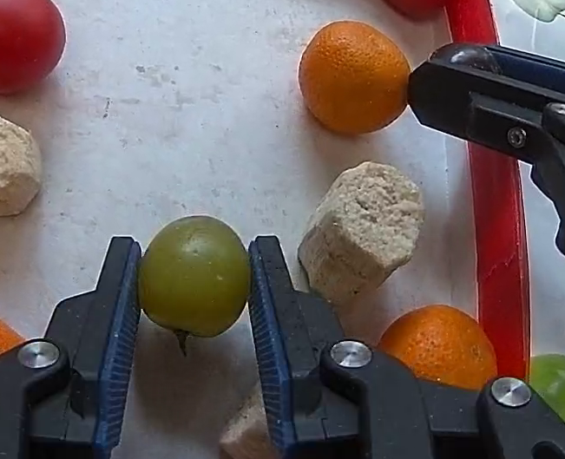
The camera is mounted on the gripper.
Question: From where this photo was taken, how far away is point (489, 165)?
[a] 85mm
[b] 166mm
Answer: b

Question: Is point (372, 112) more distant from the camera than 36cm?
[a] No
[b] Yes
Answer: a

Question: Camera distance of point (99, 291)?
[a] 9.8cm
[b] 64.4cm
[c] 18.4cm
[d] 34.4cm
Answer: a

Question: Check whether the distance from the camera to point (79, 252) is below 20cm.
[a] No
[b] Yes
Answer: b

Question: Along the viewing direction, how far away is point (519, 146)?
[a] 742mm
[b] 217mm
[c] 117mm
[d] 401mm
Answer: c

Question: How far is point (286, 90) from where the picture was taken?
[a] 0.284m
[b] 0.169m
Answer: b

